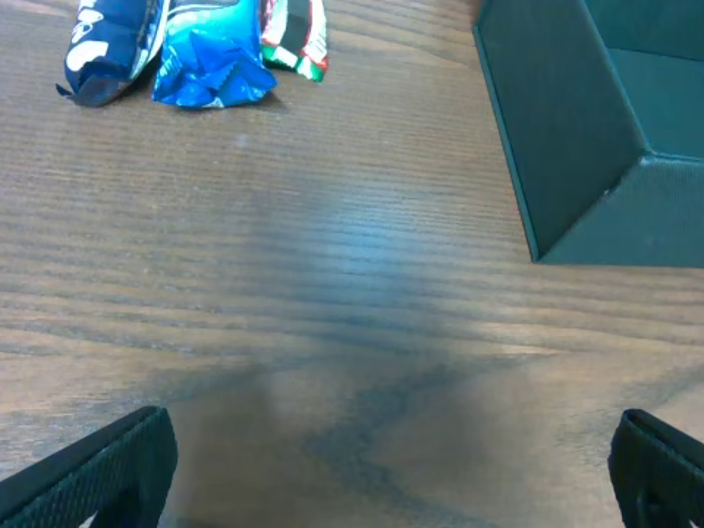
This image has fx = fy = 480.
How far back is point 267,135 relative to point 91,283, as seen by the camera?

~1.9 in

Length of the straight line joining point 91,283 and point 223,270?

~1.9 in

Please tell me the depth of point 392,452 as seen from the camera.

~6.9 in

